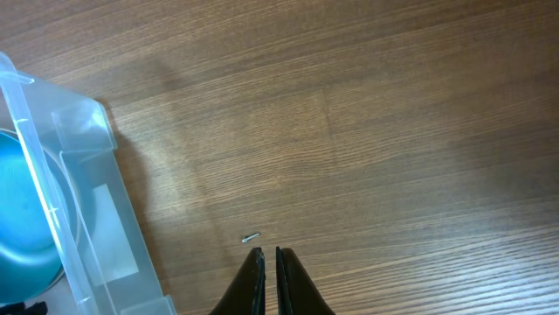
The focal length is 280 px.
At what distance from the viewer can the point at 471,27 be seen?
0.325 meters

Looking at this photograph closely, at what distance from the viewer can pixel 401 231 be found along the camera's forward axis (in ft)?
1.107

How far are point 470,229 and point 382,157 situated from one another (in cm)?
13.2

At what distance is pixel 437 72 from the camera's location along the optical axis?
1.081 feet

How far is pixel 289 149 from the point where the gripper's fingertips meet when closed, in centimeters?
25.8

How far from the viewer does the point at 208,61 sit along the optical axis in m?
0.357

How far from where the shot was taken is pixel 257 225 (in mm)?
355

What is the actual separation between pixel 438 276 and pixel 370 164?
154 mm

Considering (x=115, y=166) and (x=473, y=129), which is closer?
(x=473, y=129)

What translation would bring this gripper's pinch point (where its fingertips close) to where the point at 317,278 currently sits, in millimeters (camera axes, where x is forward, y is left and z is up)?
(254, -50, -116)

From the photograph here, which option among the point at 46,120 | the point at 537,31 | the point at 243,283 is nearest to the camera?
the point at 243,283

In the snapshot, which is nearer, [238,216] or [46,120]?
[46,120]

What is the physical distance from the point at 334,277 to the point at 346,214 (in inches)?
3.12

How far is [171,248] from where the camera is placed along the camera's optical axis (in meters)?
0.367

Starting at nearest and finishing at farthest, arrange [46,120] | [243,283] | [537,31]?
1. [243,283]
2. [46,120]
3. [537,31]

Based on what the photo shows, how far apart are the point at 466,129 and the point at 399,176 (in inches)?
3.70

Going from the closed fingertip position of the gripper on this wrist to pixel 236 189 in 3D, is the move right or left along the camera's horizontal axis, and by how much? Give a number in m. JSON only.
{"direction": "left", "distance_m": 0.051}

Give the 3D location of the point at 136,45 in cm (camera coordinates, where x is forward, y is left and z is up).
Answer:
(36.6, 18.3, 14.4)

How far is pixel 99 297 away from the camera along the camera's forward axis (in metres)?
0.255

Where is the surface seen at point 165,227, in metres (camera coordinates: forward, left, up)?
(0.367, 0.145, -0.093)

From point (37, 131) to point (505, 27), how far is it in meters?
0.494

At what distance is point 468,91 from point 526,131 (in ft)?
0.258

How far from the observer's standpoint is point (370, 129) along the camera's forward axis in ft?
1.111

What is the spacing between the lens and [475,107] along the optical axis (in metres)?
0.326

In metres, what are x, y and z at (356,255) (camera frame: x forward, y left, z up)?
(0.343, -0.097, -0.120)

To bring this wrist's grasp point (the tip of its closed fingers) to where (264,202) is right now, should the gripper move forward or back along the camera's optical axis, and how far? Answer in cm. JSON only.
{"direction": "forward", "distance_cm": 25.9}
